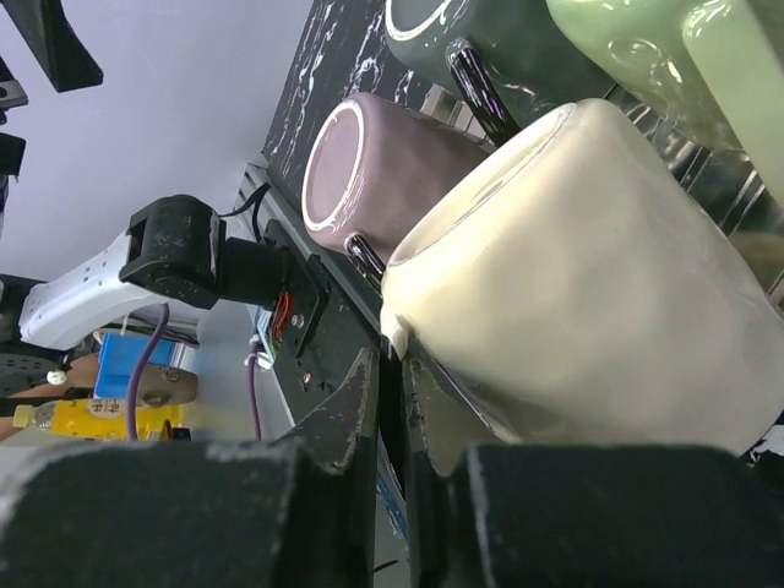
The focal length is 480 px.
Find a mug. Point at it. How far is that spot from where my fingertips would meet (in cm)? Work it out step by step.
Where the fingertips would meet: pixel (391, 361), depth ≈ 14.9 cm
Mug: pixel (572, 287), depth ≈ 11.0 cm
Forward = object depth - fingertip depth = 11.0 - 14.9 = -3.9 cm
Right of the fingertips ≈ 4.2 cm
Down from the fingertips ≈ -2.2 cm
Straight-line distance = √(forward² + right² + down²) = √((-3.9)² + 4.2² + (-2.2)²) = 6.1 cm
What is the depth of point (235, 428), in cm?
54.7
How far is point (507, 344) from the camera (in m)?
0.12
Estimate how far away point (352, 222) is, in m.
0.23
